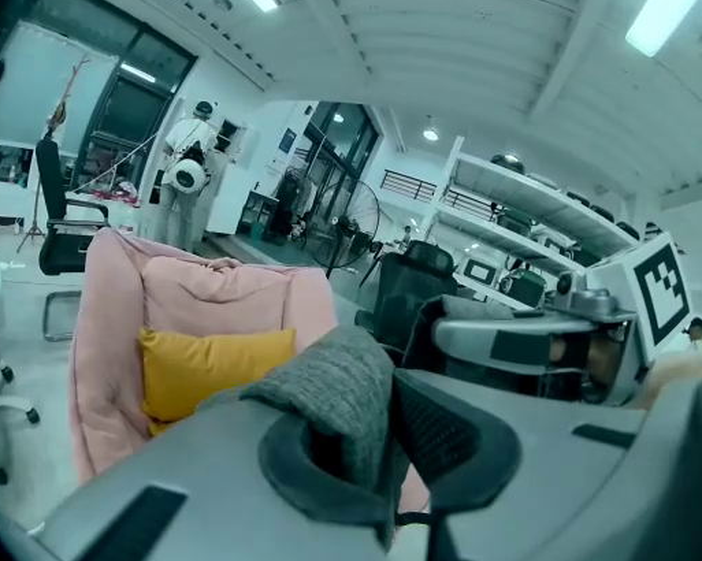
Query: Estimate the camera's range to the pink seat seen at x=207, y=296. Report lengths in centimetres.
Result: The pink seat seen at x=207, y=296 sits about 45.2 centimetres away.
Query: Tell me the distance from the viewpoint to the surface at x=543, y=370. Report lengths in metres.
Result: 0.089 metres or so.
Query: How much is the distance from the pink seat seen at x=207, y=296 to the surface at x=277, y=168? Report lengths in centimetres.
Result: Estimated: 418.4 centimetres.
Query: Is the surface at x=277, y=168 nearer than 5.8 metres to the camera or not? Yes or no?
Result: Yes
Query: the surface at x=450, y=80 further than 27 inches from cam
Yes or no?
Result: Yes
